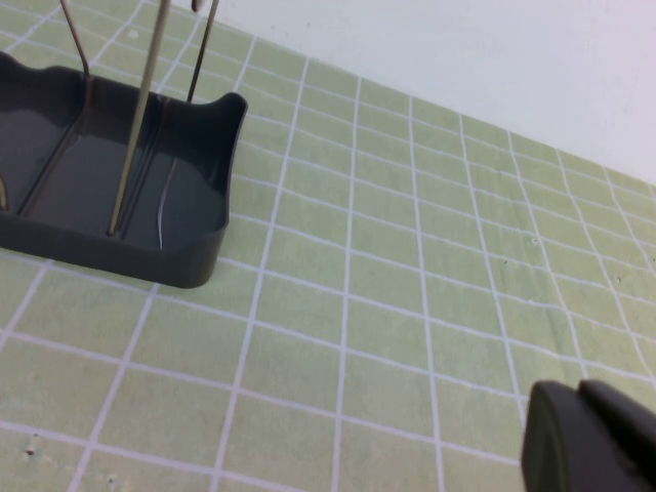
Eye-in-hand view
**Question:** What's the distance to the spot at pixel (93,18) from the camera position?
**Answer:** 21.5in.

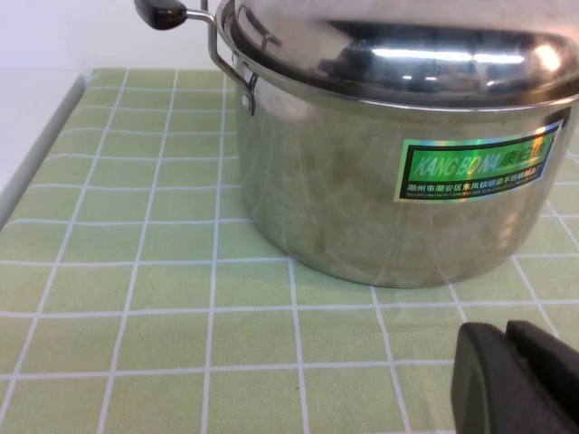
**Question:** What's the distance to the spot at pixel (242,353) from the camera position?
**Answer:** 12.7in.

